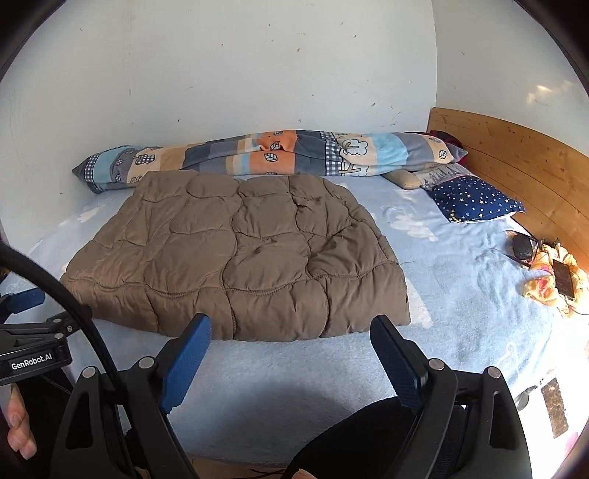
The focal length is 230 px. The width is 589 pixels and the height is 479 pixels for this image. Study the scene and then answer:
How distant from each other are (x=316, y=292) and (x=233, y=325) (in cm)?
10.1

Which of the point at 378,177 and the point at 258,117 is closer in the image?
the point at 378,177

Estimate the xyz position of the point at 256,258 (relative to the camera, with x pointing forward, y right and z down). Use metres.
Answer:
(0.276, -0.041, 0.006)

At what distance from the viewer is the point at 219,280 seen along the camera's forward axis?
0.256 metres

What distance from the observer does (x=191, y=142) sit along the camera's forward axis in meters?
1.164

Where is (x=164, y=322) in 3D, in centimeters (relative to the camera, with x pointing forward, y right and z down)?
(23.6, -15.4, 8.4)

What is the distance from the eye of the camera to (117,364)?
0.683ft

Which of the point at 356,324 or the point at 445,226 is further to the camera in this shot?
the point at 445,226

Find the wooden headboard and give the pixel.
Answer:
[515,155]

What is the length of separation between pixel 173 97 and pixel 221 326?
1411mm

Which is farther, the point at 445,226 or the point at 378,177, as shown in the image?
the point at 378,177

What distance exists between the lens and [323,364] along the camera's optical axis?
23.6 cm

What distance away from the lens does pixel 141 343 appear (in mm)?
243

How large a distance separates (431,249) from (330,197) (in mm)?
255

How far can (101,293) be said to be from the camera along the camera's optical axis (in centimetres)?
22.7

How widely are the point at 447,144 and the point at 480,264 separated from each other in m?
0.642

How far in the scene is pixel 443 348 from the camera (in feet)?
0.769

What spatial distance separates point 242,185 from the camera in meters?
0.426
